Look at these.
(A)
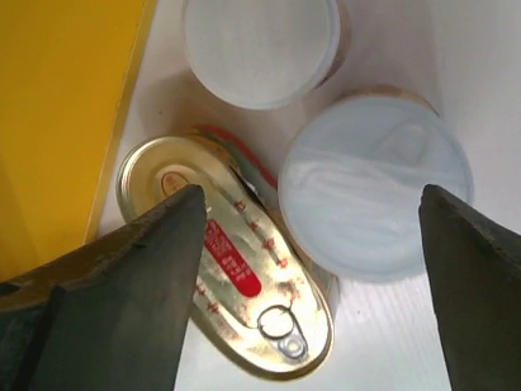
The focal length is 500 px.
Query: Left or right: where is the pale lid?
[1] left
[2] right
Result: 2
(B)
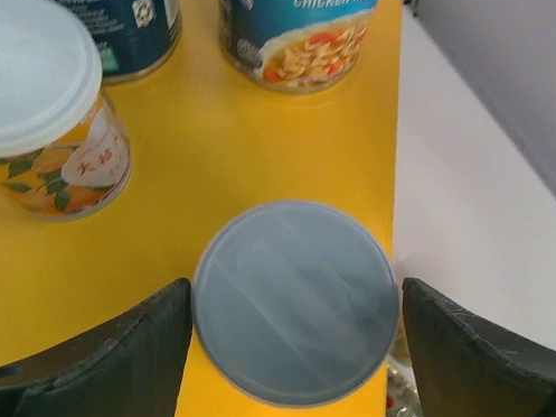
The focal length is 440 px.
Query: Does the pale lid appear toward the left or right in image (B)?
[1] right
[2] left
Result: 2
